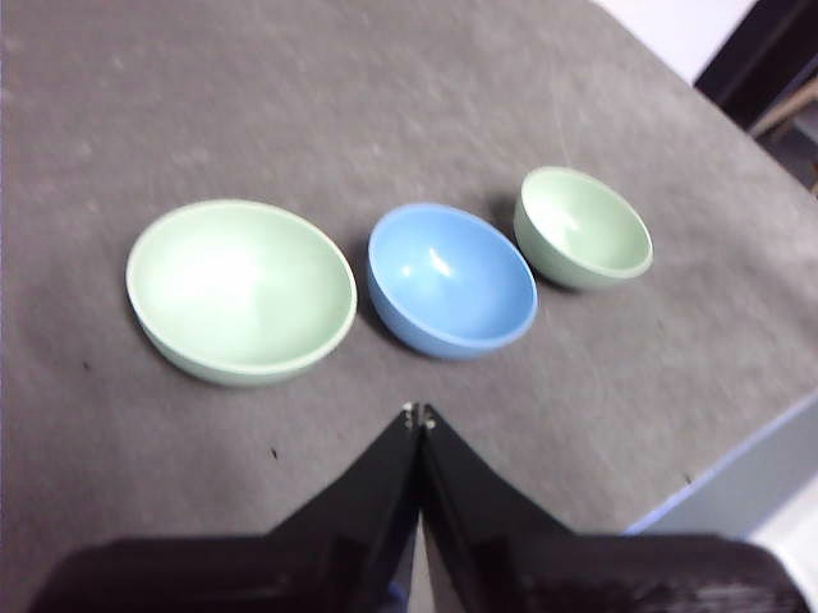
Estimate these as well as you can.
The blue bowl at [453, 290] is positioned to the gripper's right.
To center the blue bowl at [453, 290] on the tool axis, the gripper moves 1.1 inches right and 3.4 inches down.
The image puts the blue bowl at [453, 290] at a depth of 19.3 inches.
